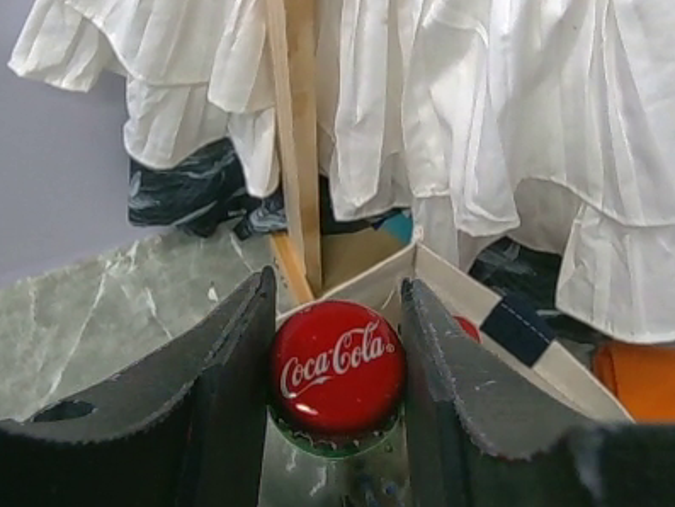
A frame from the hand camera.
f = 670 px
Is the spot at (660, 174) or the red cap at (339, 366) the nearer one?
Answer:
the red cap at (339, 366)
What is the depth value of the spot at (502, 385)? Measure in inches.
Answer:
3.4 in
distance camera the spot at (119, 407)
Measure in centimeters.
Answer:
7.5 cm
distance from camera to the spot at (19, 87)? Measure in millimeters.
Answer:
512 mm
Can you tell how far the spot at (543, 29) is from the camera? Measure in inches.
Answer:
12.4 in
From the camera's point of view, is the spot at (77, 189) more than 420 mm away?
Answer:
yes
